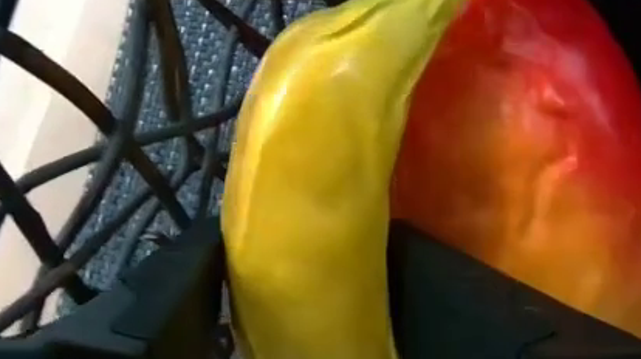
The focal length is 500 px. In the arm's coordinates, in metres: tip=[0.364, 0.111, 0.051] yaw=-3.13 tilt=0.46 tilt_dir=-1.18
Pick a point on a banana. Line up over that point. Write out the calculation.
Banana: pixel (307, 212)
Going straight down, the gripper lands at: (311, 241)
Offset right in the picture ≈ 0.002 m
Offset up in the picture ≈ 0.008 m
Picture right, in the arm's axes = (cos(yaw), sin(yaw)) = (cos(-3.13), sin(-3.13)) = (-1.000, -0.012)
Picture up, in the arm's axes = (-sin(yaw), cos(yaw)) = (0.012, -1.000)
Move = offset right · picture right + offset up · picture up = 0.002 · (-1.000, -0.012) + 0.008 · (0.012, -1.000) = (-0.002, -0.008) m
Target = tip + move = (0.364, 0.111) + (-0.002, -0.008) = (0.362, 0.103) m
Length of the move = √((-0.002)² + (-0.008)²) = 0.008 m
Lined up to begin with (within 0.02 m)? 0.008 < 0.02, so yes
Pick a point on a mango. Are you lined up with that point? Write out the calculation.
Mango: pixel (527, 166)
Going straight down, the gripper lands at: (311, 241)
Offset right in the picture ≈ 0.041 m
Offset up in the picture ≈ 0.016 m
Picture right, in the arm's axes = (cos(yaw), sin(yaw)) = (cos(-3.13), sin(-3.13)) = (-1.000, -0.012)
Picture up, in the arm's axes = (-sin(yaw), cos(yaw)) = (0.012, -1.000)
Move = offset right · picture right + offset up · picture up = 0.041 · (-1.000, -0.012) + 0.016 · (0.012, -1.000) = (-0.041, -0.016) m
Target = tip + move = (0.364, 0.111) + (-0.041, -0.016) = (0.323, 0.095) m
Length of the move = √((-0.041)² + (-0.016)²) = 0.044 m
Lined up (within 0.02 m)? 0.044 ≥ 0.02, so no
